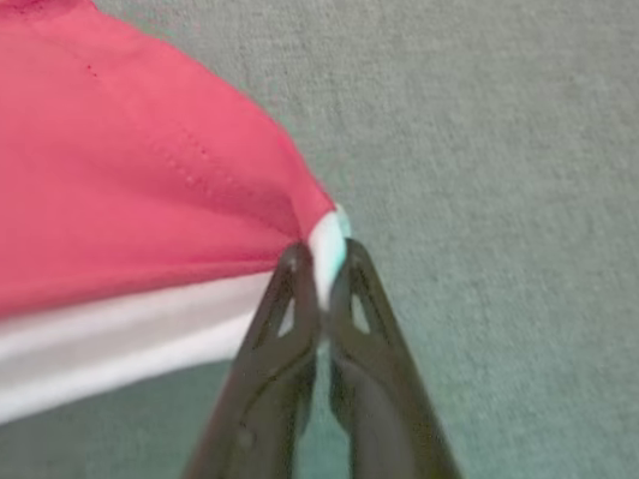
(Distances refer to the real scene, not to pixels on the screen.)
### From the point at (58, 64), how far is the point at (530, 246)? Round it. Say it as you would aloud.
fifteen centimetres

### Taking depth into account, what's the distance between the point at (77, 249) and the point at (543, 394)? Round it. Say it as you would aloud.
thirteen centimetres

### Between the point at (270, 71) and the point at (19, 227), what's the distance? Round it. Say it as you would aloud.
nine centimetres

### Checking: how far is the point at (77, 249) from my camera right now? Round it. Say it as you would aloud.
fifteen centimetres

### Where along the depth axis is the point at (270, 71), counting from the camera? Round it. Say it as you would aloud.
eighteen centimetres

### Camera-to-point at (58, 64) range? Round it. Say it as you would aloud.
seventeen centimetres

### I'd like the distance from the camera to the point at (111, 370). Round it. Say it as you would aloud.
fourteen centimetres

### How far away does the point at (530, 246) sit from the point where this was shot? Round it. Say it as you would aloud.
seventeen centimetres

